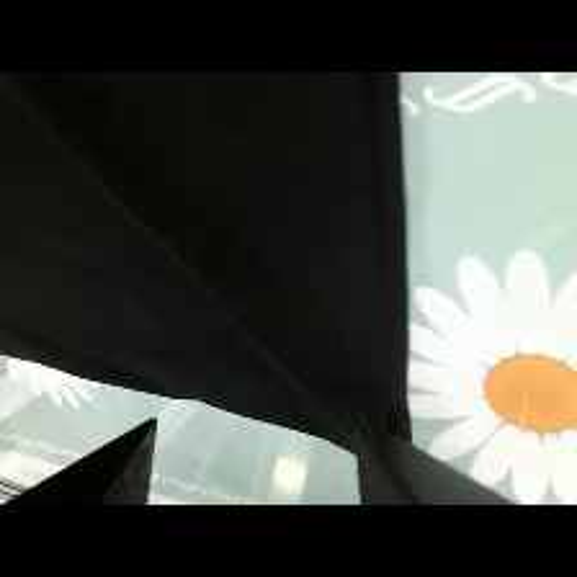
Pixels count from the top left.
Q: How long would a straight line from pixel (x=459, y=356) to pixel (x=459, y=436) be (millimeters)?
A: Pixel (x=459, y=436) lies at a distance from pixel (x=459, y=356) of about 45 millimeters.
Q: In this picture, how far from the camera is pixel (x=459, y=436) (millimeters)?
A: The camera is separated from pixel (x=459, y=436) by 272 millimeters.
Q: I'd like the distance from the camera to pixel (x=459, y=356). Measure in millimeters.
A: Relative to the camera, pixel (x=459, y=356) sits at a depth of 248 millimeters.
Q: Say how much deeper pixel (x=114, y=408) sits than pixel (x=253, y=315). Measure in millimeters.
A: With pixel (x=253, y=315) set to zero depth, pixel (x=114, y=408) sits at 111 millimeters.
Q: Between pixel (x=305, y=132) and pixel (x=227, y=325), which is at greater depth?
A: Between pixel (x=305, y=132) and pixel (x=227, y=325), the object deeper in the scene is pixel (x=227, y=325).
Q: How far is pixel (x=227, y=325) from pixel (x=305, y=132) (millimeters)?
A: The segment joining pixel (x=227, y=325) and pixel (x=305, y=132) has a length of 112 millimeters.
